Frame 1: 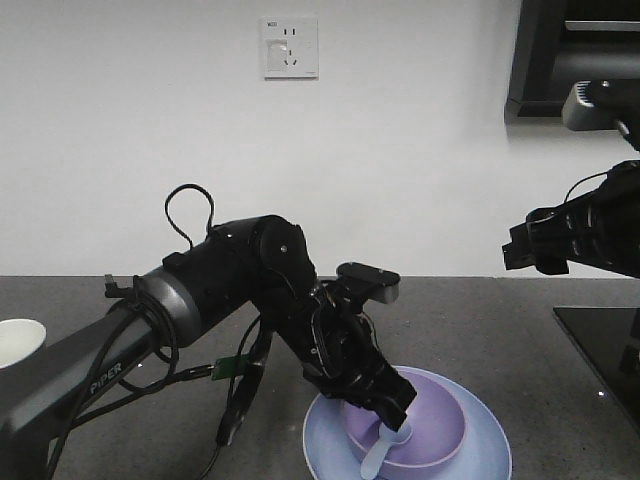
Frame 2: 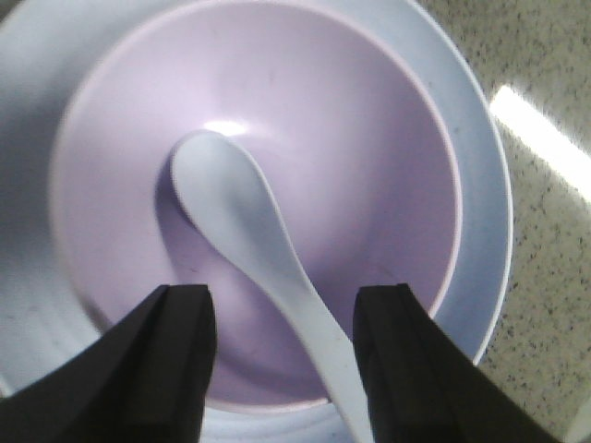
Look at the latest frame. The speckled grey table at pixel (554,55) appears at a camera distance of 266 mm.
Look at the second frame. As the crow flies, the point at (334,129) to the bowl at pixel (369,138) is 18 mm.
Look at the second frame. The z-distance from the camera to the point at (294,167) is 212 mm.
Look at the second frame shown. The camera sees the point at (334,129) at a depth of 201 mm.
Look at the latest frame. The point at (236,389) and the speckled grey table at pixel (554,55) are 255 mm apart.
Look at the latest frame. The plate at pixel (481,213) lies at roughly 214 mm from the camera.
